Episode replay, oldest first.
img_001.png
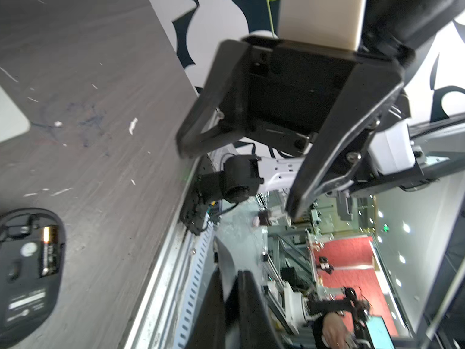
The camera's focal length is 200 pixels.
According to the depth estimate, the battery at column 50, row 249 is 0.177m from the camera.
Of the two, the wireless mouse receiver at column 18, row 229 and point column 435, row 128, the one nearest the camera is the wireless mouse receiver at column 18, row 229.
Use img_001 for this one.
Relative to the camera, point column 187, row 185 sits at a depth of 0.446m.
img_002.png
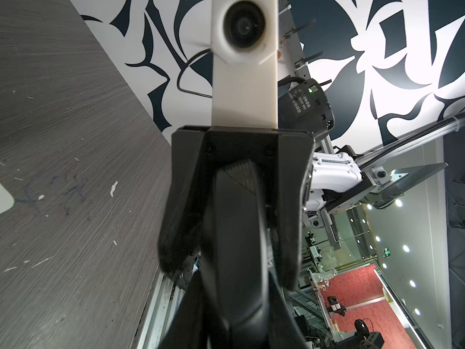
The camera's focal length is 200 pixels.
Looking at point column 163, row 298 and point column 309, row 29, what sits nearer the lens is point column 163, row 298.
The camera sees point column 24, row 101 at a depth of 0.272m.
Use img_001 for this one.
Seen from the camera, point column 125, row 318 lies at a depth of 0.257m.
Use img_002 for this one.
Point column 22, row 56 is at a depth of 0.295m.
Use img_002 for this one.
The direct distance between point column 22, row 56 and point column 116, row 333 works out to 0.399m.
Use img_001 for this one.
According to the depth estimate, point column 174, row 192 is 0.401m from the camera.
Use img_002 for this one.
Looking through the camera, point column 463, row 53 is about 0.587m away.
